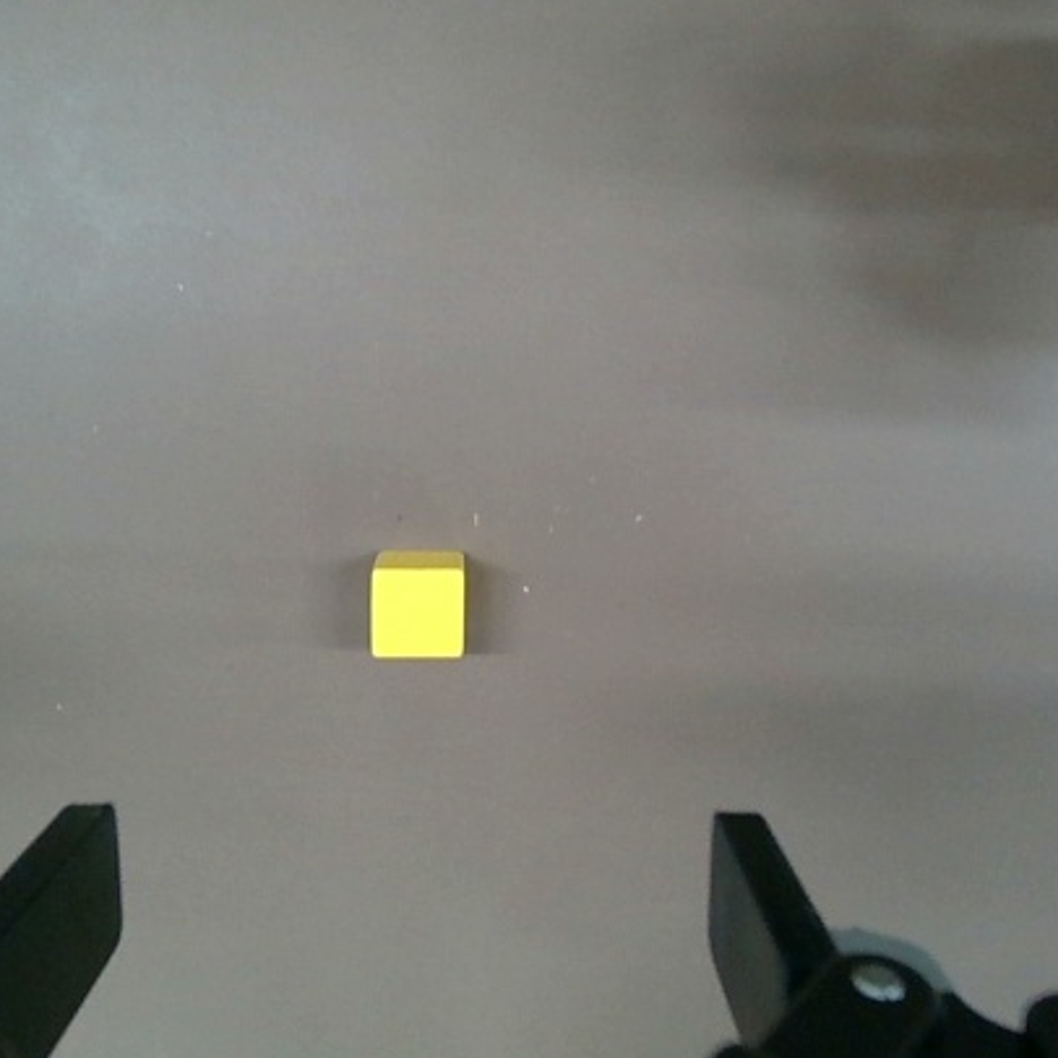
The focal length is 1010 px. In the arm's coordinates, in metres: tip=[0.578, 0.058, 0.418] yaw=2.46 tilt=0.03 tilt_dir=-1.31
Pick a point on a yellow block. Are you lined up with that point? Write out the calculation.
Yellow block: pixel (418, 585)
Where the gripper would land: (482, 500)
Error right in the picture ~ -0.035 m
Error up in the picture ~ -0.038 m
Picture right, in the arm's axes = (cos(yaw), sin(yaw)) = (cos(2.46), sin(2.46)) = (-0.777, 0.630)
Picture up, in the arm's axes = (-sin(yaw), cos(yaw)) = (-0.630, -0.777)
Move = error right * picture right + error up * picture up = -0.035 * (-0.777, 0.630) + (-0.038) * (-0.630, -0.777) = (0.051, 0.007) m
Goal = tip + move = (0.578, 0.058) + (0.051, 0.007) = (0.629, 0.065) m
Distance to move = sqrt(0.051**2 + 0.007**2) = 0.051 m
Lined up (within 0.02 m)? 0.051 >= 0.02, so no
